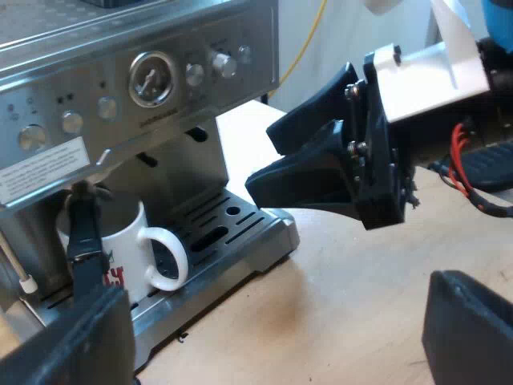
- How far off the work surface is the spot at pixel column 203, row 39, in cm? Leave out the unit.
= 29.8
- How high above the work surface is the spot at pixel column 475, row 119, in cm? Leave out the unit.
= 31.7
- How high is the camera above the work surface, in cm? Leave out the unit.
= 43.2
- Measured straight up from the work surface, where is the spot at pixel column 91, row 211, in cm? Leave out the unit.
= 19.3
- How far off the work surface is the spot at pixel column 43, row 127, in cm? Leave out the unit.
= 27.5
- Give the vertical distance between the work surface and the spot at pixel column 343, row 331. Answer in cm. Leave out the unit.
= 0.0
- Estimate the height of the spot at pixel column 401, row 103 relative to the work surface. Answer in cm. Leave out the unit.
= 32.2
